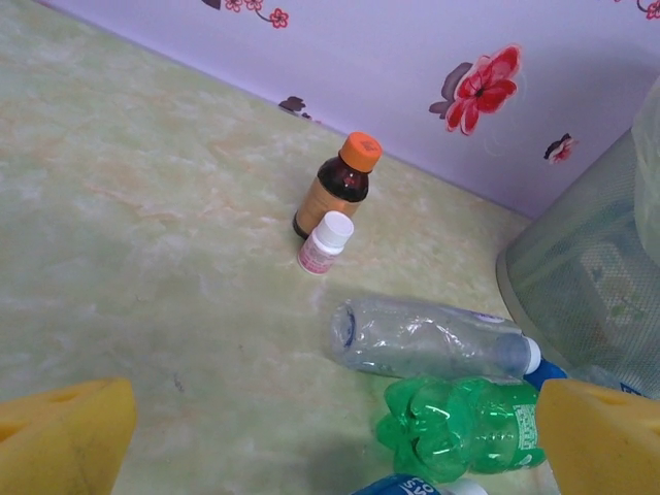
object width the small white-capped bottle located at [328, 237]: 1.1 inches
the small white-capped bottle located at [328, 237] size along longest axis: 2.2 inches
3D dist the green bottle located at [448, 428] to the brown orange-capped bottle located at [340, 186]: 7.1 inches
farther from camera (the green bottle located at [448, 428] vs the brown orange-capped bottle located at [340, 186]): the brown orange-capped bottle
